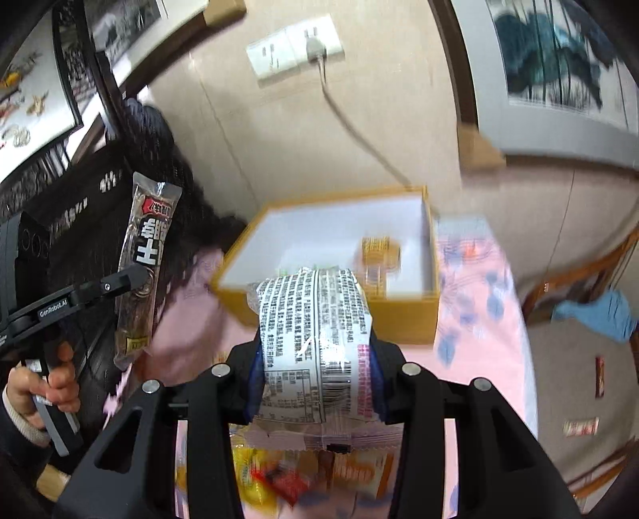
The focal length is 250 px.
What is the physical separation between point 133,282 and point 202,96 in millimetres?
460

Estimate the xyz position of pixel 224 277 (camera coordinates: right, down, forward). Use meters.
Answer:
(-0.155, 0.026, 0.387)

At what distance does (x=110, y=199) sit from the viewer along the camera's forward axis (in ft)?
1.271

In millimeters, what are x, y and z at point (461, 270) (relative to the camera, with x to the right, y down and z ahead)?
(248, 16, 370)

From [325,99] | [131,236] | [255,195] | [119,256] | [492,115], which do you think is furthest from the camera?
[255,195]

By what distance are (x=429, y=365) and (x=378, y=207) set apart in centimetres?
27.7

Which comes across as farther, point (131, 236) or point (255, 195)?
point (255, 195)

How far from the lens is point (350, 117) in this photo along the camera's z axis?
1.293ft

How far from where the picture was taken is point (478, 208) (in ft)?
1.470

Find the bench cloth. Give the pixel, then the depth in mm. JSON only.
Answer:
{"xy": [475, 279], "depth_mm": 346}

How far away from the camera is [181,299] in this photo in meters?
0.552

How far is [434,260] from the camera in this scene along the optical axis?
261 millimetres

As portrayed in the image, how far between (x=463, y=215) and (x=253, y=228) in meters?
0.450

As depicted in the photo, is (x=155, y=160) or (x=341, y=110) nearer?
(x=341, y=110)

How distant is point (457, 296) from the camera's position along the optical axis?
13.26 inches

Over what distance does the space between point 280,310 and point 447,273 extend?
0.363 m

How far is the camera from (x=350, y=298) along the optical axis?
10.3 cm

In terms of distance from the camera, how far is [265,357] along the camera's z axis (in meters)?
0.088

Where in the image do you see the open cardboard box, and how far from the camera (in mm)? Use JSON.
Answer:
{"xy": [403, 315], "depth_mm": 253}
